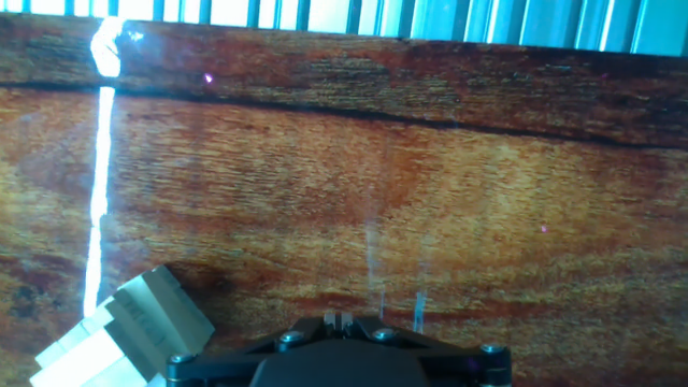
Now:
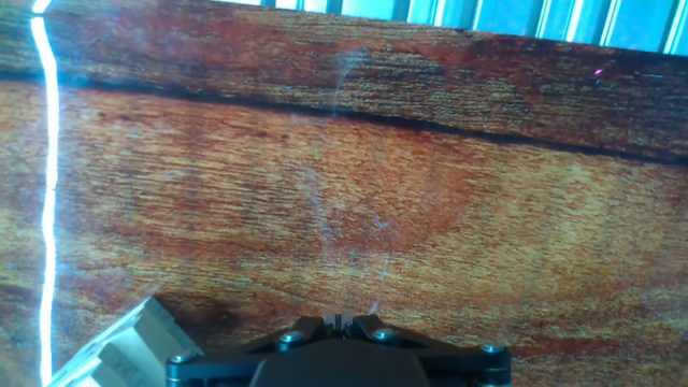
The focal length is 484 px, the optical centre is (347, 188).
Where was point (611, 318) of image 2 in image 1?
[551, 283]
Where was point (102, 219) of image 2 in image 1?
[126, 200]
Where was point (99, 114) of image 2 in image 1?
[127, 115]
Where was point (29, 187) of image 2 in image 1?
[73, 174]
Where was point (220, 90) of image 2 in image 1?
[217, 93]
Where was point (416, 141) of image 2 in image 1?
[370, 129]
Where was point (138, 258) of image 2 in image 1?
[153, 232]
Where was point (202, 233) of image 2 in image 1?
[203, 210]
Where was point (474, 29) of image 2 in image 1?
[411, 37]
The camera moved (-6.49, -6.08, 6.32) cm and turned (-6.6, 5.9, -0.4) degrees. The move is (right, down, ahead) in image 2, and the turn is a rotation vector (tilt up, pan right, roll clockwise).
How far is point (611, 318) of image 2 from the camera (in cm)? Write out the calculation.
Match in image 1: (551, 283)
Lens distortion: small
Without the rotation = (551, 283) rotated by (6.6, -5.9, 0.4) degrees = (491, 225)
Disparity in x = 491 - 611 = -120 px
Pixels from centre = 491 - 347 = 144 px
Depth = (focal length · move right - pixels from centre · move ahead) / disparity = (484 · (-6.49) - 144 · 6.32) / (-120) = (-3141.16 - 910.08) / (-120) = -4051.24 / (-120) = 33.8 cm
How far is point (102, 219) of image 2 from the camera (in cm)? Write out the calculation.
Match in image 1: (126, 200)
Lens distortion: small
Without the rotation = (126, 200) rotated by (6.6, -5.9, 0.4) degrees = (62, 141)
Disparity in y = 141 - 219 = -78 px
Pixels from centre = 141 - 188 = -47 px
Depth = (focal length · move down - pixels from centre · move ahead) / disparity = (484 · (-6.08) - (-47) · 6.32) / (-78) = (-2942.72 - (-297.04)) / (-78) = -2645.68 / (-78) = 33.9 cm
